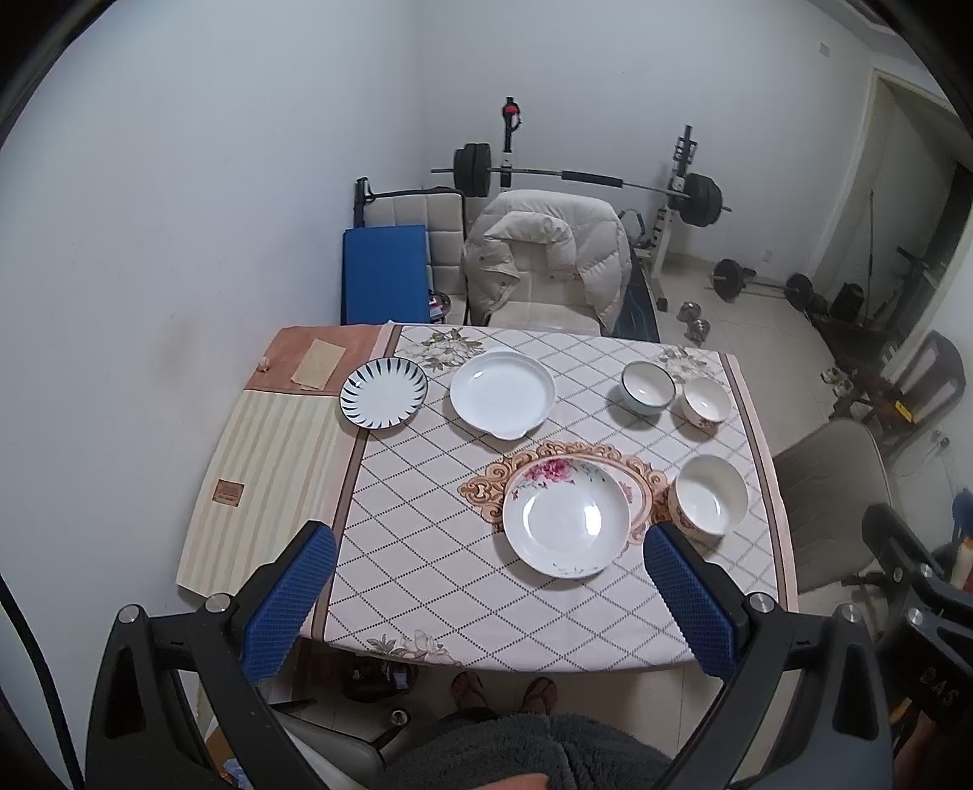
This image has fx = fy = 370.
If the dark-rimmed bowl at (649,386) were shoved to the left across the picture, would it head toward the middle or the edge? The middle.
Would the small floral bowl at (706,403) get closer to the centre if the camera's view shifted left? No.
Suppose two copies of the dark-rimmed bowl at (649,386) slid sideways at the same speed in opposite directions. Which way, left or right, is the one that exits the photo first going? Right.
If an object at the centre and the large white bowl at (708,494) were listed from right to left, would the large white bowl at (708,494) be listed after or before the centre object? Before.
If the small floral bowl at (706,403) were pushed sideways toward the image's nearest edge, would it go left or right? Right.
